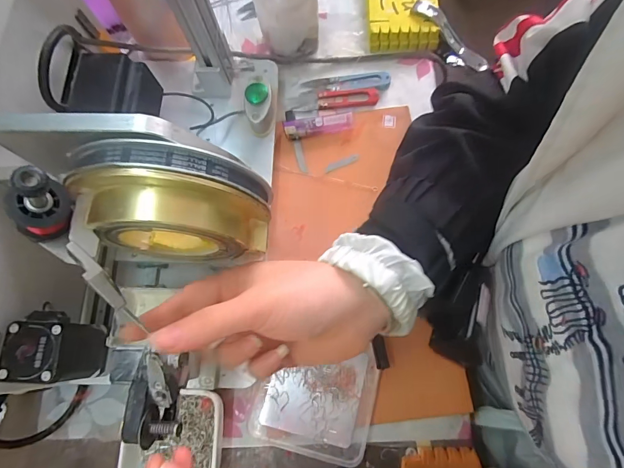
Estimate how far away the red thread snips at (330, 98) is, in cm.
43.0
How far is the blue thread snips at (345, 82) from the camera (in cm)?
43.5
